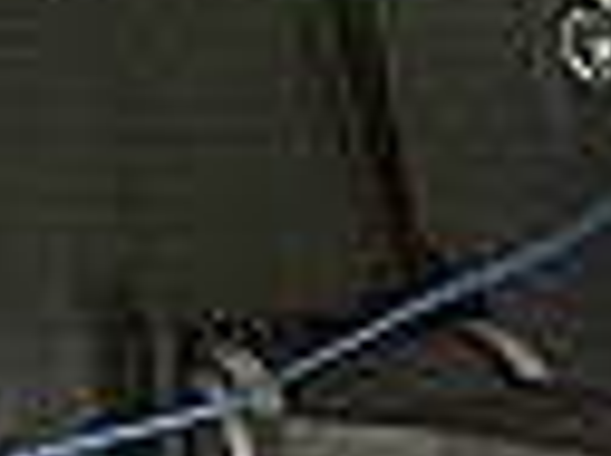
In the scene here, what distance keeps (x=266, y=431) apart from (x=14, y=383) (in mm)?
128

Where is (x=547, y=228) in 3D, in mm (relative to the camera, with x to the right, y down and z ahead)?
(156, 0, 616)

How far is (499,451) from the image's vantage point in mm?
300

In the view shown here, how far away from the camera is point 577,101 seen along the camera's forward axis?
0.660 metres

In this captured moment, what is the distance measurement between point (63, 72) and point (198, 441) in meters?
0.205

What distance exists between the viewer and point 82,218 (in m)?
0.440

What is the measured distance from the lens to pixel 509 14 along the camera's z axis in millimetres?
643

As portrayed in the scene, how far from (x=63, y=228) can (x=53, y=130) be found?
0.052m

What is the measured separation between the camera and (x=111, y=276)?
1.439 feet

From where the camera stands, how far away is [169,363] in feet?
1.316

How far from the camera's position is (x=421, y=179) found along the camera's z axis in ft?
1.876

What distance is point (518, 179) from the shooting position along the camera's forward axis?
2.022 feet

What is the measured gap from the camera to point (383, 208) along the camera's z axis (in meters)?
0.577

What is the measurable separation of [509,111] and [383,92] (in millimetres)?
98

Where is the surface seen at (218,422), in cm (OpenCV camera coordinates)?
(-3.9, 8.5, 38.5)

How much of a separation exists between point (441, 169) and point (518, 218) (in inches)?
2.62

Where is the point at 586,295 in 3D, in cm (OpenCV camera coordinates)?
(18.3, 4.5, 62.7)
